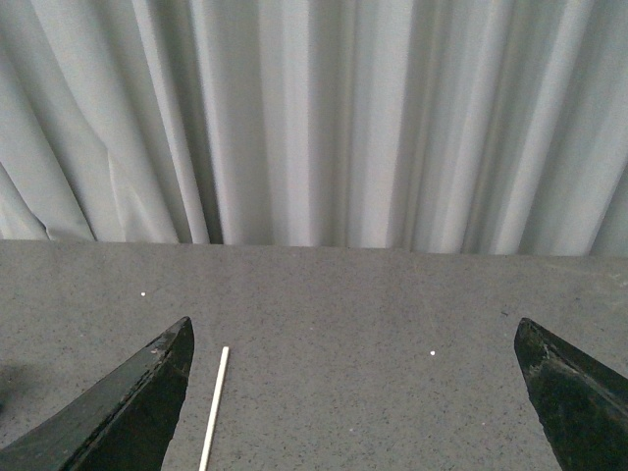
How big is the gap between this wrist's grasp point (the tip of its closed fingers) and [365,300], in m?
0.47

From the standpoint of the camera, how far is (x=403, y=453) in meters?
0.36

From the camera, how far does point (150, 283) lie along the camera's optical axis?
0.59 meters

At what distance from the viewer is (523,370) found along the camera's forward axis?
9.6 cm

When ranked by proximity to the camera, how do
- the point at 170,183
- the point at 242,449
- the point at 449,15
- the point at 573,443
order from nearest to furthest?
the point at 573,443 → the point at 242,449 → the point at 449,15 → the point at 170,183

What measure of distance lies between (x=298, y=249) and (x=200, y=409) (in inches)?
12.90

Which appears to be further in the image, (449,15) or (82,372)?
(449,15)

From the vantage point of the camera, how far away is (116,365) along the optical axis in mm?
459

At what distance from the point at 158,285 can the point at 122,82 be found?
0.980 feet

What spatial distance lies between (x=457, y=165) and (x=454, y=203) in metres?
0.07

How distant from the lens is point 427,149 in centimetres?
63.4

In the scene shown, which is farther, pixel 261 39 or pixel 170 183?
pixel 170 183

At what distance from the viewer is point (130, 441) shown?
0.07 m

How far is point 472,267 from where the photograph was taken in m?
0.63

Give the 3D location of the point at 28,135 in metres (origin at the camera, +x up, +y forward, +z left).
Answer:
(0.160, 0.592, 0.437)

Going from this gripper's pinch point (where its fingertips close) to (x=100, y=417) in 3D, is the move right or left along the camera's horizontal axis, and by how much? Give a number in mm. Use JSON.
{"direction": "left", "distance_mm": 44}

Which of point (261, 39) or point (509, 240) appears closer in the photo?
point (261, 39)

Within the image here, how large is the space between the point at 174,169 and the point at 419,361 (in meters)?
0.48

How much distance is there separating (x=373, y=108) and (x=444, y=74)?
0.373ft

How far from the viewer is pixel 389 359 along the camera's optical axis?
1.521 ft

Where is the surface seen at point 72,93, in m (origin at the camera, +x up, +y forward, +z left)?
(0.216, 0.570, 0.357)

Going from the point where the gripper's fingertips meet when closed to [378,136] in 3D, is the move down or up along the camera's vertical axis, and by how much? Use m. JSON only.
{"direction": "up", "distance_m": 0.180}

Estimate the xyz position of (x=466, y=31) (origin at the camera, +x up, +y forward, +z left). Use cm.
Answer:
(28.1, 52.1, -20.5)

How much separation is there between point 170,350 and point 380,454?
345mm

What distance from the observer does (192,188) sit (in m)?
0.65

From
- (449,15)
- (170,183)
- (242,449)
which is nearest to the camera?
(242,449)

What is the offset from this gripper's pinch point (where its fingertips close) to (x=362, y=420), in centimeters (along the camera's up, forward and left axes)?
(-16.1, 29.4, -4.1)
